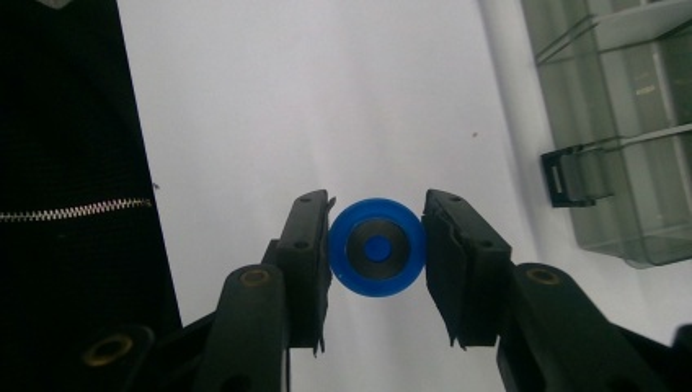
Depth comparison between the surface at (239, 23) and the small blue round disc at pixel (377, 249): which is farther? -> The surface at (239, 23)
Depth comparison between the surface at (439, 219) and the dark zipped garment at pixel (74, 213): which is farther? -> The dark zipped garment at pixel (74, 213)
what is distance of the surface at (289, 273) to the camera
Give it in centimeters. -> Approximately 6.9 centimeters
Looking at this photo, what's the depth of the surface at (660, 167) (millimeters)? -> Approximately 177 millimeters
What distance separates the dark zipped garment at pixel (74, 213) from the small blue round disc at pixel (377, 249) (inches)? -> Approximately 7.2 inches
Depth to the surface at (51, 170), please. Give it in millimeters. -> Approximately 189 millimeters
